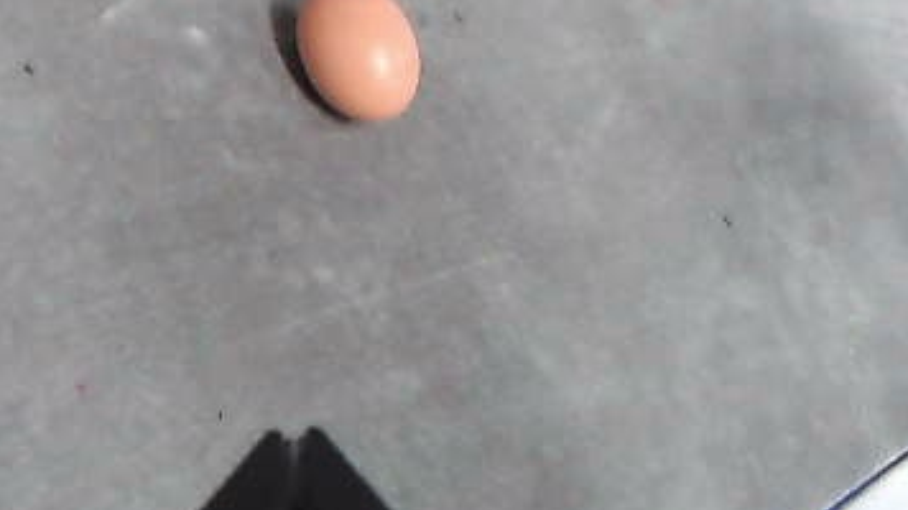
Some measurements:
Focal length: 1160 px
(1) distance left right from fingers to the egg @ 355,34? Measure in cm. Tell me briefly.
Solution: Looks like 2 centimeters to the right.
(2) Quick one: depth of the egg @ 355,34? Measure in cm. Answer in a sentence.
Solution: It's roughly 44 centimeters from the lens.
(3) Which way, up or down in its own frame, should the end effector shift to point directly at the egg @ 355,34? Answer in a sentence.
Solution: Move down.
